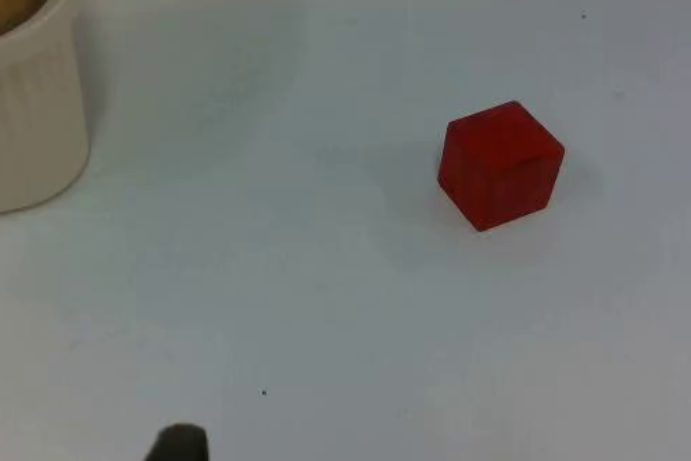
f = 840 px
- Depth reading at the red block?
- Roughly 49.1 cm.
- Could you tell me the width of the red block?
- Roughly 7.7 cm.
